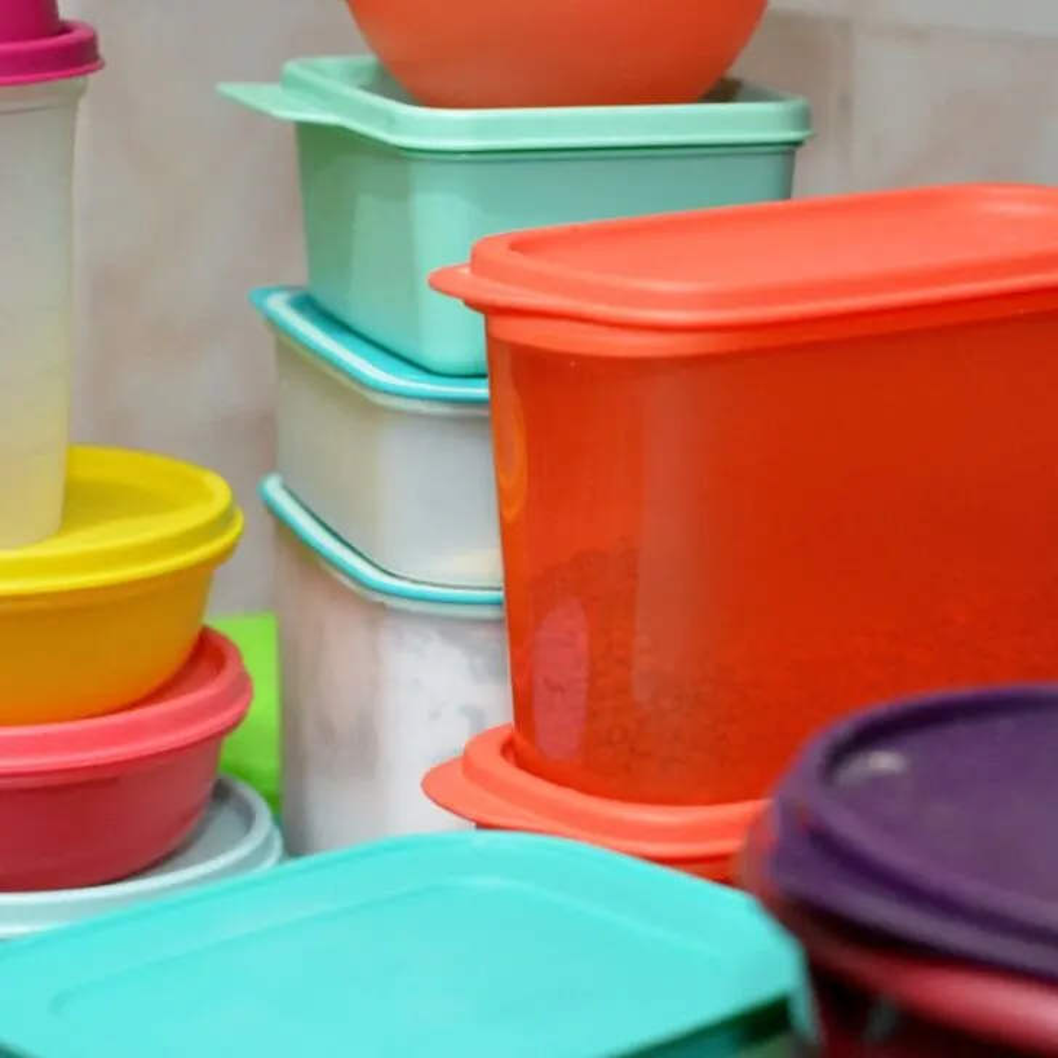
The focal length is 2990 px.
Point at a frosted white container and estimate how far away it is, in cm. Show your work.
Pixel: (372, 685)
Edge pixels: (276, 475), (387, 836)
Apparent size = √((387 − 276)² + (836 − 475)²) = 378 px
True size ≈ 11.7 cm
Distance = focal length × true size ÷ apparent size = 2990 × 11.7 ÷ 378 = 92.5 cm
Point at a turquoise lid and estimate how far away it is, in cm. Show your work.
Pixel: (521, 127)
Edge pixels: (220, 87), (808, 131)
Apparent size = √((808 − 220)² + (131 − 87)²) = 590 px
True size ≈ 17.8 cm
Distance = focal length × true size ÷ apparent size = 2990 × 17.8 ÷ 590 = 90.2 cm
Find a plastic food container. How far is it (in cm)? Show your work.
Pixel: (491, 185)
Edge pixels: (304, 207), (805, 137)
Apparent size = √((805 − 304)² + (207 − 137)²) = 506 px
True size ≈ 15.3 cm
Distance = focal length × true size ÷ apparent size = 2990 × 15.3 ÷ 506 = 90.4 cm
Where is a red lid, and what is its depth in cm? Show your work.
Pixel: (577, 811)
Edge pixels: (426, 776), (740, 843)
Apparent size = √((740 − 426)² + (843 − 776)²) = 321 px
True size ≈ 8.7 cm
Distance = focal length × true size ÷ apparent size = 2990 × 8.7 ÷ 321 = 81.0 cm
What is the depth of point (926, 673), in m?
0.82
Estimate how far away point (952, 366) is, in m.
0.80
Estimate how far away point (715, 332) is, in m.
0.77
